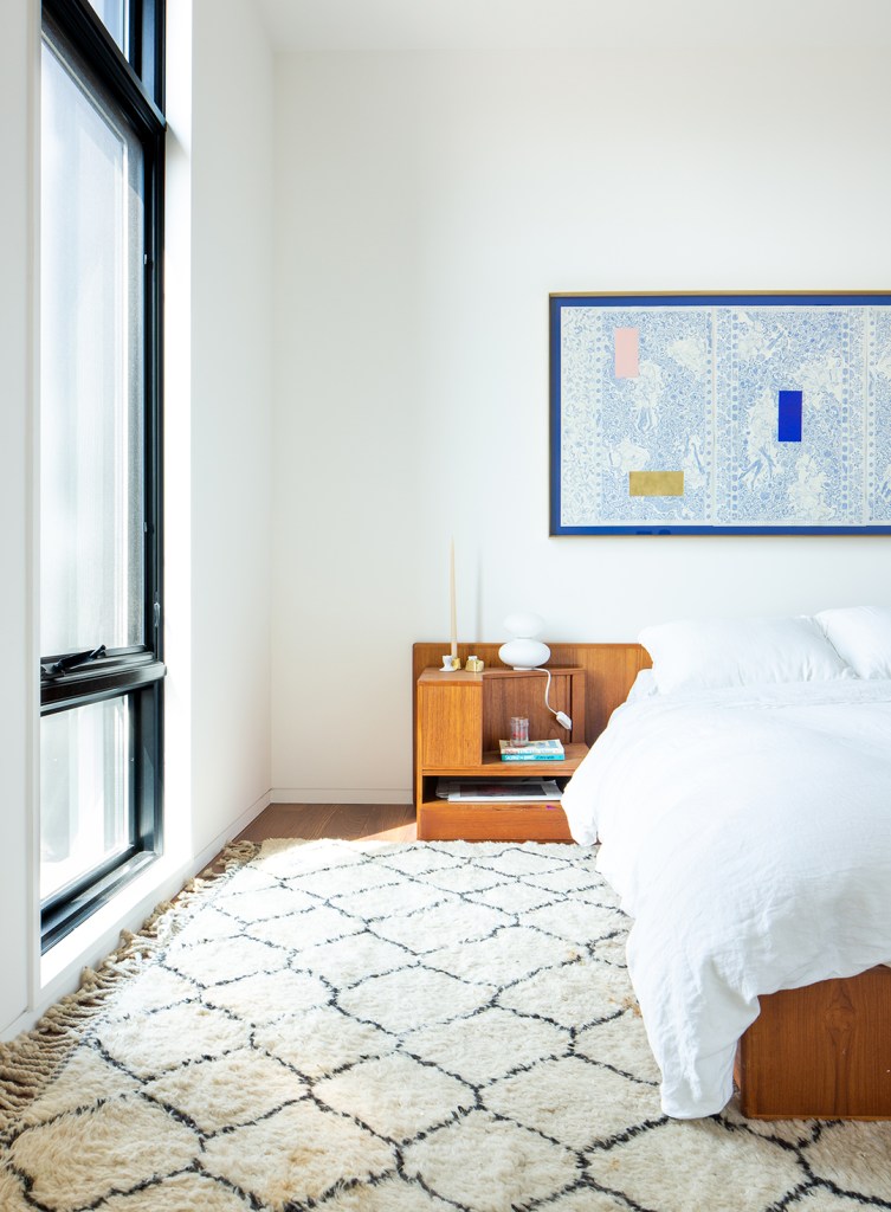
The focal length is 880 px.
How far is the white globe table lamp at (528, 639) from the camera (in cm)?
333.4
